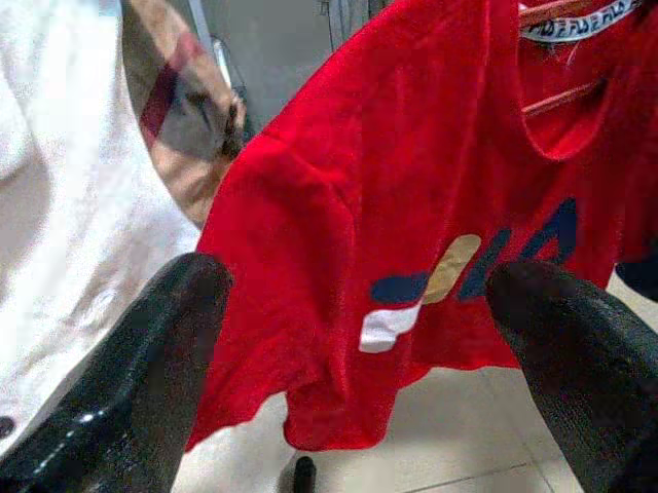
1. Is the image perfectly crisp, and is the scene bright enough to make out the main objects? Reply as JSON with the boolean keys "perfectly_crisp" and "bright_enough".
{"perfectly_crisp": false, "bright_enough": true}
2. How far away from the viewer does the red shirt near (410, 204) sit? Answer in cm. A rough figure will do. Just the number.
24
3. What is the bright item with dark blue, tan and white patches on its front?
It is a red short-sleeved top on a hanger.
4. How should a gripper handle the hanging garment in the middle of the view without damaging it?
Pinch a fold of the fabric gently and move it slowly, so that the cloth doesn't stretch or snag on its hanger.
